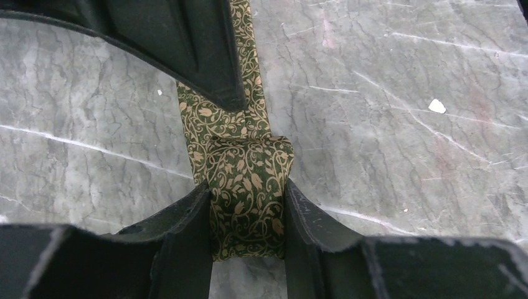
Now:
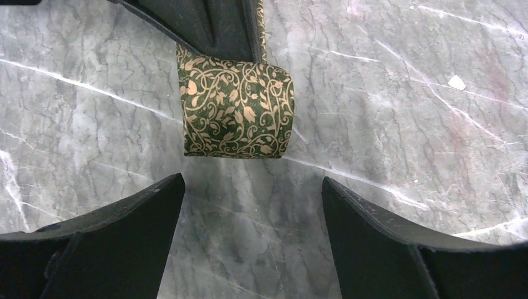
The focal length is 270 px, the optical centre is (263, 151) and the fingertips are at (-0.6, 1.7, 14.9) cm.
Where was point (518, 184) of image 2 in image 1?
[509, 205]
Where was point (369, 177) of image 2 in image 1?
[359, 211]
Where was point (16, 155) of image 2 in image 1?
[13, 218]
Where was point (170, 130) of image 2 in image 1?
[160, 180]
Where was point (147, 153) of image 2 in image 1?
[139, 205]
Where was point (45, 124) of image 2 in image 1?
[40, 185]
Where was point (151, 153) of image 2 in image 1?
[143, 205]
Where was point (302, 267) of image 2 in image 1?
out of view
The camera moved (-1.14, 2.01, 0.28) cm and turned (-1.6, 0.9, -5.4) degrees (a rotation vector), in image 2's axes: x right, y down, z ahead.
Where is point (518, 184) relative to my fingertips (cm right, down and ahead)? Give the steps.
Match in image 1: (509, 205)
Lens distortion: small
Corrected for the turn = (509, 205) rotated by (1.6, -0.9, 5.4) degrees = (494, 219)
Shift in y = 219 - 184 = 35 px
Pixels from centre = 219 - 151 = 68 px
Depth = (focal length · move down - pixels from centre · move ahead) / shift = (270 · 2.01 - 68 · 0.28) / 35 = (542.7 - 19.04) / 35 = 523.66 / 35 = 15.0 cm
Right of the camera ≈ 14.4 cm
Down from the camera ≈ 1.9 cm
Offset = (right, down, depth) - fingertips = (14.4, 1.9, 15.0) - (-0.6, 1.7, 14.9) = (15.0, 0.2, 0.1) cm
If I closed now, would that point be between the fingertips? no
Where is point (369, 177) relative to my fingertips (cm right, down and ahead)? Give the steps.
Match in image 1: (359, 211)
Lens distortion: small
Corrected for the turn = (359, 211) rotated by (1.6, -0.9, 5.4) degrees = (348, 211)
Shift in y = 211 - 177 = 34 px
Pixels from centre = 211 - 151 = 60 px
Depth = (focal length · move down - pixels from centre · move ahead) / shift = (270 · 2.01 - 60 · 0.28) / 34 = (542.7 - 16.8) / 34 = 525.9 / 34 = 15.5 cm
Right of the camera = (x - centre x) · depth / focal length = (369 - 263) · 15.5 / 270 = 6.1 cm
Down from the camera = (y - centre y) · depth / focal length = (177 - 151) · 15.5 / 270 = 1.5 cm
Offset = (right, down, depth) - fingertips = (6.1, 1.5, 15.5) - (-0.6, 1.7, 14.9) = (6.7, -0.2, 0.6) cm
If I closed now, would that point be between the fingertips? no
